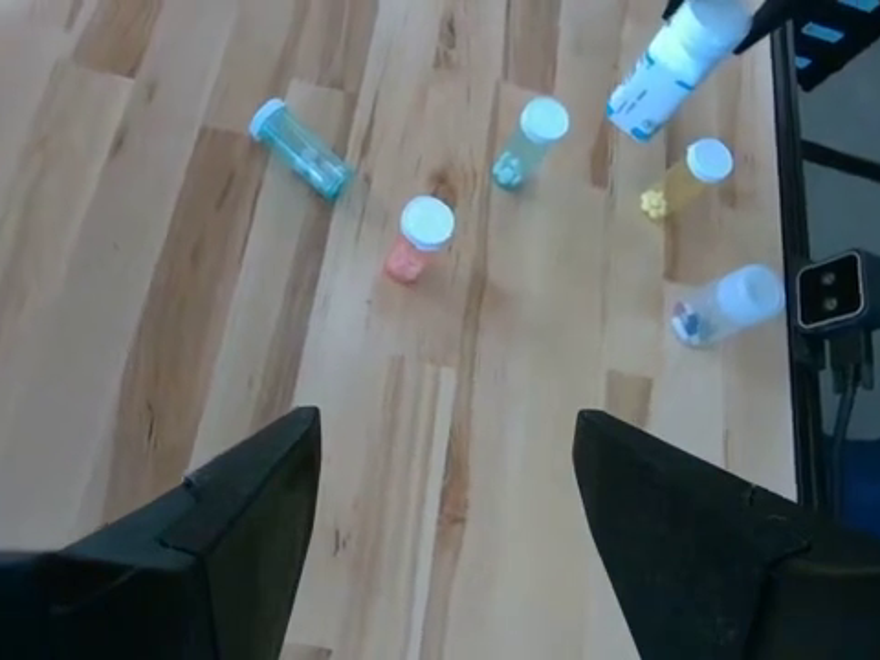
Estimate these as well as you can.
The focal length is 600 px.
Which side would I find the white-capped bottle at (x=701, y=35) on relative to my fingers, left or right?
right
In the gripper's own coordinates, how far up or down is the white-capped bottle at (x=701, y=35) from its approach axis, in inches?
4.0 in up
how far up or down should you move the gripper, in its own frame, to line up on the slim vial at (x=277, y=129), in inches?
2.0 in up
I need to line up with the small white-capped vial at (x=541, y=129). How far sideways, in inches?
2.6 in to the right
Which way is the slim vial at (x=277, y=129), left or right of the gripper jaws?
left
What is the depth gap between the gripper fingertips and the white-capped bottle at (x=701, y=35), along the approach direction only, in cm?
27.4 cm
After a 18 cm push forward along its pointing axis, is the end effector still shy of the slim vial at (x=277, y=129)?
yep
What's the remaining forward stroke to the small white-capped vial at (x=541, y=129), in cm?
25.7 cm
